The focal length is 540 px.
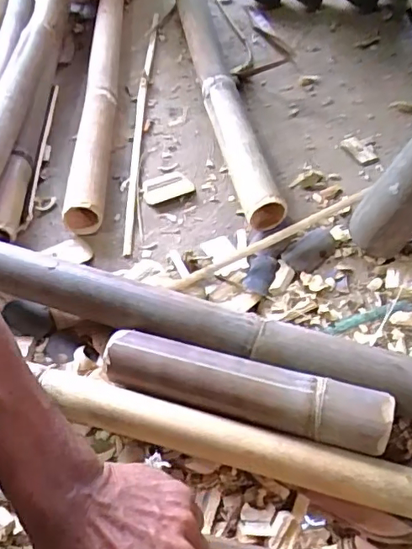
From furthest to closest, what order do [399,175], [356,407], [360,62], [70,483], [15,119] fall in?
[360,62] > [15,119] > [399,175] > [356,407] > [70,483]

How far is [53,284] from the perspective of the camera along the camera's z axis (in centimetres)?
55.7

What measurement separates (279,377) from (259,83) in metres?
0.548

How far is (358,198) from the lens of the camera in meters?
0.637

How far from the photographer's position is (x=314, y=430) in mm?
458

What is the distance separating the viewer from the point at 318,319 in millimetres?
590

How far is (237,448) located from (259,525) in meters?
0.066

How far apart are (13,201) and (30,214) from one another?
0.038 metres

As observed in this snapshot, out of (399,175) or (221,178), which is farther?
(221,178)

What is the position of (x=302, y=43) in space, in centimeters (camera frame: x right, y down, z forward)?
(16.3, -39.3, 91.2)

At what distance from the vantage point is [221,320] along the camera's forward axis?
1.722 ft

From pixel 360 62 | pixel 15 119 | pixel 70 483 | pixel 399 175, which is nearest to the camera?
pixel 70 483

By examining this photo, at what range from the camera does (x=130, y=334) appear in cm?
53.1

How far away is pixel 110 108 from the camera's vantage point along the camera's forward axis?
801 mm

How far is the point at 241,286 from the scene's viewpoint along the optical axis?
0.615 meters

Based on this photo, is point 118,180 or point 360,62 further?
point 360,62

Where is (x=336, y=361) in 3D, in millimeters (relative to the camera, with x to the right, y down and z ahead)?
(122, 81, 501)

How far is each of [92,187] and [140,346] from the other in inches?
10.12

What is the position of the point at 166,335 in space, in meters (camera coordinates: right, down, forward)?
(-0.040, 0.062, 0.537)

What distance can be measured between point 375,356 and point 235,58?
613 mm

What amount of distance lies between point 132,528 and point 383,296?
1.297 feet

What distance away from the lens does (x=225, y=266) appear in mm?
620

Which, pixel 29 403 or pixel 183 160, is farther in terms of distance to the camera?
pixel 183 160
